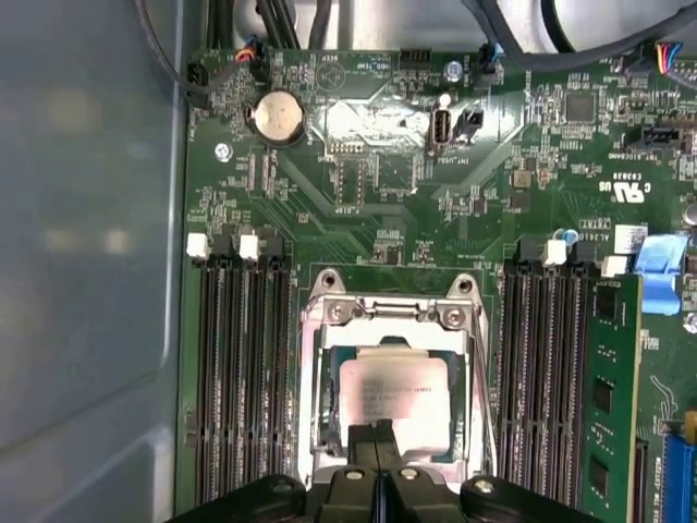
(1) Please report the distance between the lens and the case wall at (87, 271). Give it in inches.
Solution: 5.0 in.
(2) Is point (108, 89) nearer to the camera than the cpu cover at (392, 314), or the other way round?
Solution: Point (108, 89).
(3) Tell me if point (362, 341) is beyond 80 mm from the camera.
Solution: Yes.
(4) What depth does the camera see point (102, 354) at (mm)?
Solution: 135 mm.
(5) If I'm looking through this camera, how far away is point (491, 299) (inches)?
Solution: 6.9 in.
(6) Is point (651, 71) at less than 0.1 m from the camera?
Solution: No.
